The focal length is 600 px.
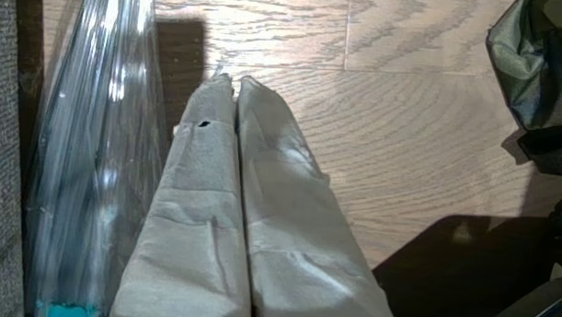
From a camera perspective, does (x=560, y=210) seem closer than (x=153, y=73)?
No

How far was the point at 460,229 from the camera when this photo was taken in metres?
0.595

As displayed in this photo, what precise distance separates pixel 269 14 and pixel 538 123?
0.821 feet

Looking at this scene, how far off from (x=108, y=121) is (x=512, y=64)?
34.8 cm

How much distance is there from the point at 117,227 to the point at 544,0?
387mm

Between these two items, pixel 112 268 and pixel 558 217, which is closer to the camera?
pixel 112 268

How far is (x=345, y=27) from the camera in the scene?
53.6 centimetres

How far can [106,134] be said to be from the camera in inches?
18.52

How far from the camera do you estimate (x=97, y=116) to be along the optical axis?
46.7 cm

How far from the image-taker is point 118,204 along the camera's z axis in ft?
1.546

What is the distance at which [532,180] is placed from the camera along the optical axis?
0.594 m

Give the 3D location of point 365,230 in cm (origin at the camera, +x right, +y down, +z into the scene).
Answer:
(7.4, 6.7, 58.3)

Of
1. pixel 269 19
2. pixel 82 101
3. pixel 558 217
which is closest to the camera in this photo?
pixel 82 101

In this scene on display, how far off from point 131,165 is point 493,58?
0.331m

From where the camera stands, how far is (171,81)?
52.3cm

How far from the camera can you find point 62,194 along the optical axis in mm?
469

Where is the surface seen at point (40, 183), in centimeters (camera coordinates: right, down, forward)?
(-20.2, 2.2, 47.2)

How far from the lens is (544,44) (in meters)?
0.516

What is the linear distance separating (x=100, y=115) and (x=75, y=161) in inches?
1.70

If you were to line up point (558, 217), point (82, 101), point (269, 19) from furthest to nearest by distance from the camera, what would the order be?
point (558, 217)
point (269, 19)
point (82, 101)

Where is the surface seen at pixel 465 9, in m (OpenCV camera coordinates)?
(0.157, -0.131, 0.548)

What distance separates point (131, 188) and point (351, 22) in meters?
0.241

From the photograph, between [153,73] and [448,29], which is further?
[448,29]
